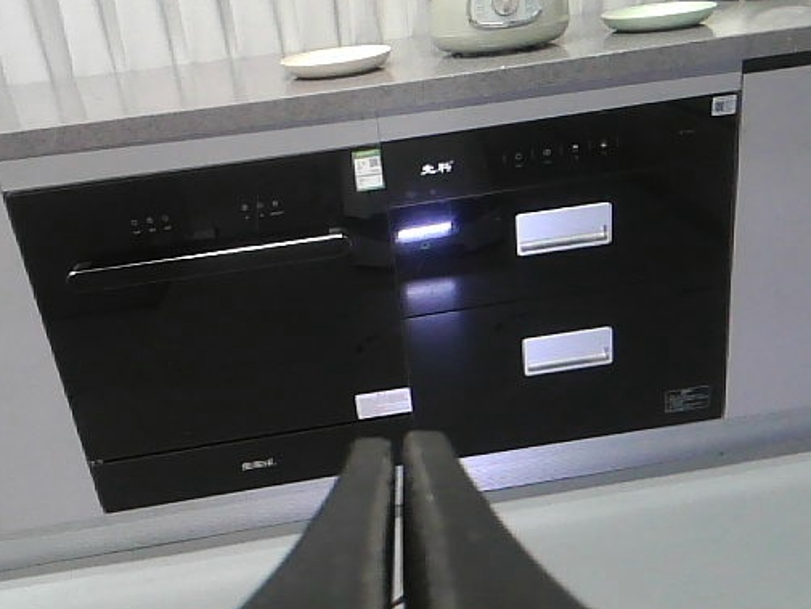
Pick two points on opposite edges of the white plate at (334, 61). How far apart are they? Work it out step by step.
Actual size ≈ 17.0 cm
Edge pixels: (285, 68), (387, 55)
Size in pixels = √((387 - 285)² + (68 - 55)²) = 103 px
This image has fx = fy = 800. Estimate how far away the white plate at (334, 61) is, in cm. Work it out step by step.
Distance from the camera = focal length · actual size / size in pixels = 800 · 17.0 / 103 = 132.0 cm
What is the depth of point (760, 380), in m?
1.51
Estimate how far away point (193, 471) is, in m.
1.53
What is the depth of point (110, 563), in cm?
160.9
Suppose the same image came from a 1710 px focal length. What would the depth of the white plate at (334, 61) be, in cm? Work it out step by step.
Distance from the camera = focal length · actual size / size in pixels = 1710 · 17.0 / 103 = 282.2 cm
